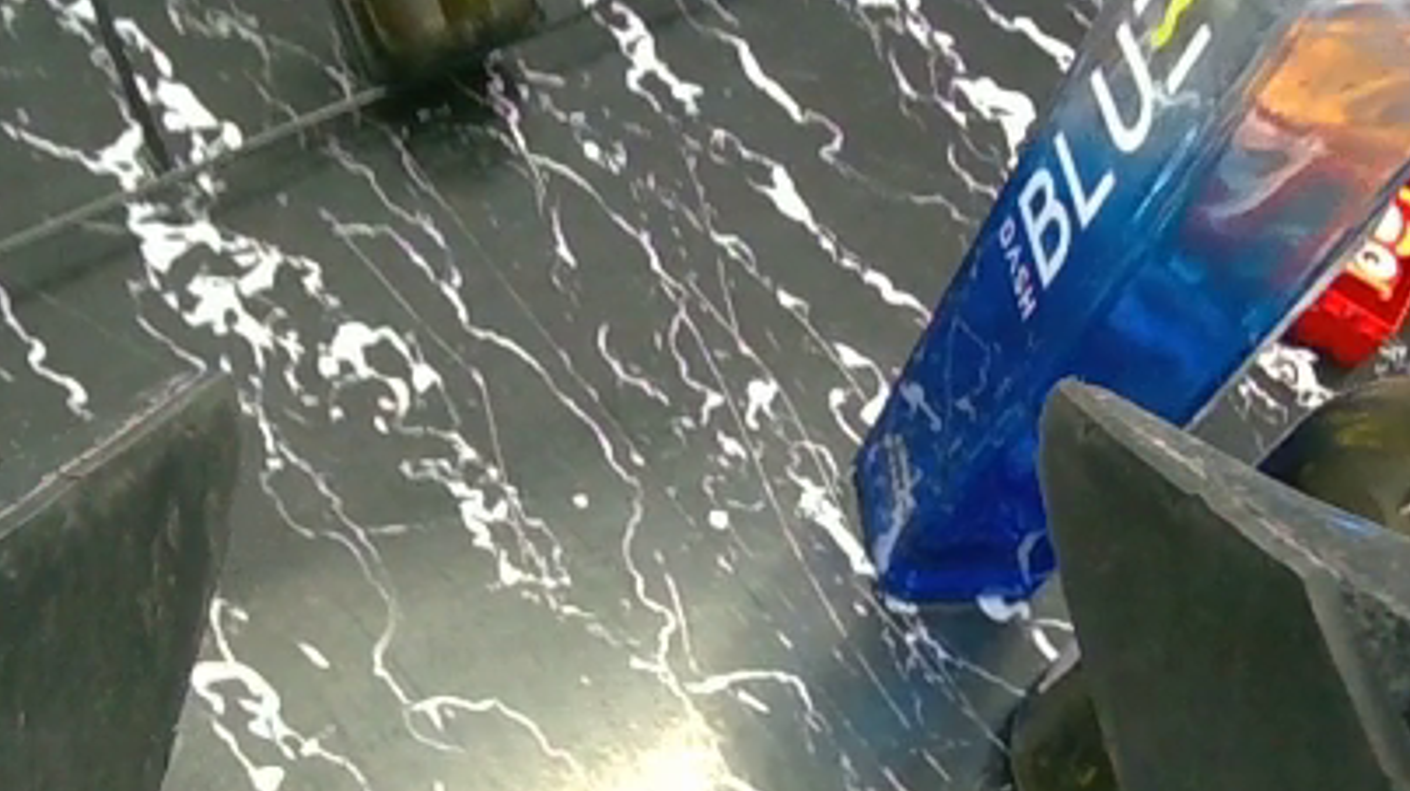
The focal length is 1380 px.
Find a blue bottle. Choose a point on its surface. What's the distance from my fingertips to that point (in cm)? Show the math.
Where the fingertips would meet: at (639, 413), depth ≈ 14.9 cm
Blue bottle: at (1170, 232), depth ≈ 31.4 cm
Ahead = object depth - fingertip depth = 31.4 - 14.9 = 16.5 cm
Right of the fingertips ≈ 12.0 cm
Down from the fingertips ≈ -2.1 cm
Straight-line distance = √(ahead² + right² + down²) = √(16.5² + 12.0² + (-2.1)²) = 20.5 cm
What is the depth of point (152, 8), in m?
0.590
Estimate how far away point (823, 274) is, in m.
0.558
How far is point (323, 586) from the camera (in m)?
0.445
